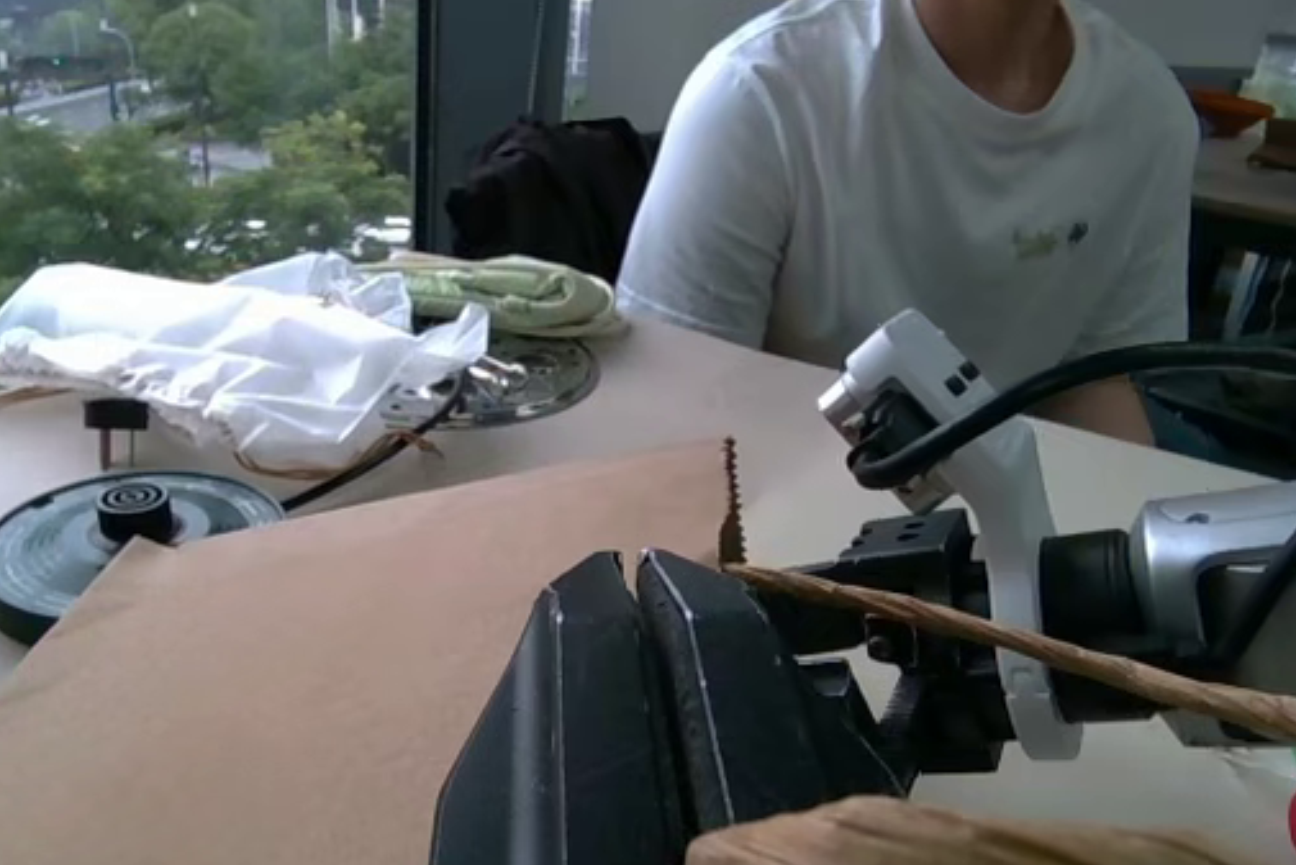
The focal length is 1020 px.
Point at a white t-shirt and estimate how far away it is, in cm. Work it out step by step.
Location: (940, 157)
Edges: (678, 104), (1185, 251)
Span in the image = √((1185 − 678)² + (251 − 104)²) = 528 px
Real span ≈ 42.1 cm
Distance from the camera = focal length × real span ÷ span in the image = 1020 × 42.1 ÷ 528 = 81.3 cm
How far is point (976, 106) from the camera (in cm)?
73.0
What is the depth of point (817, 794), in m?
0.064
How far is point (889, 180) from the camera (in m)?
0.748
